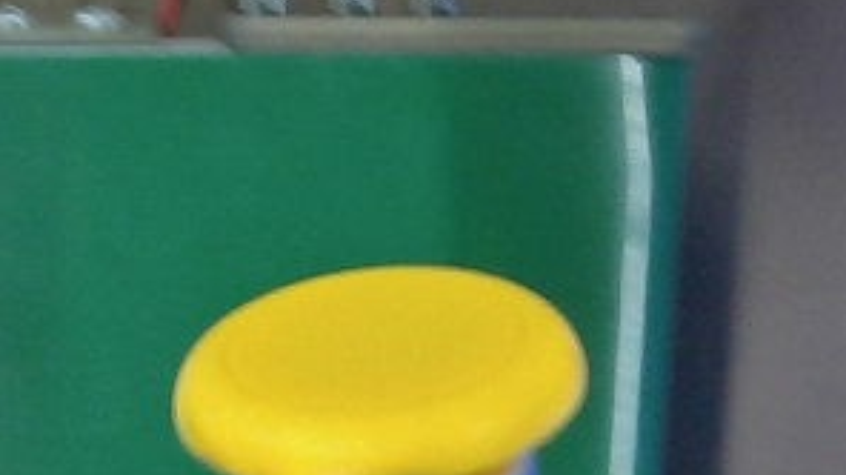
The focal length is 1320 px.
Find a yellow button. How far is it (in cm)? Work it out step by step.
Position in the image: (378, 393)
Edges: (178, 392), (581, 392)
Apparent size = 581 - 178 = 403 px
Real size ~ 4.1 cm
Depth = focal length * real size / apparent size = 1320 * 4.1 / 403 = 13.4 cm
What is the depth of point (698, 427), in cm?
30.9
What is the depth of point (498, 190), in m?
0.22
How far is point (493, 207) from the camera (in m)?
0.22
